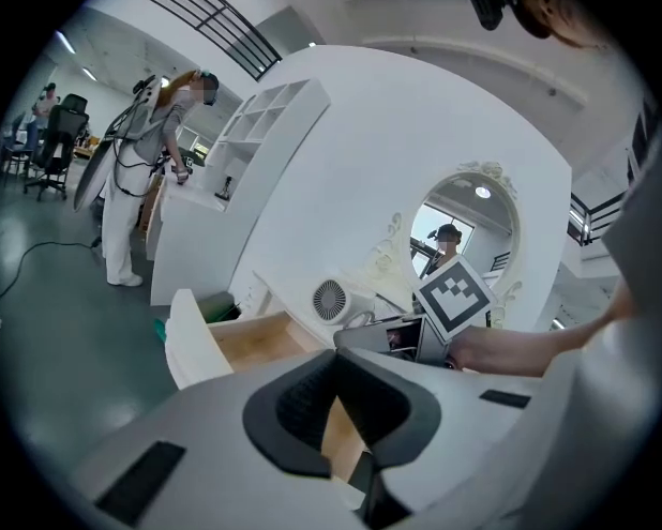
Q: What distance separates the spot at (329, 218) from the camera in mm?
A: 830 mm.
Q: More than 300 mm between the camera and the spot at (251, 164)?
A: Yes.
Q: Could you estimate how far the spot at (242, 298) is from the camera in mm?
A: 1099 mm.
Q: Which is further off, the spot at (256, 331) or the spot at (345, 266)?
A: The spot at (345, 266).
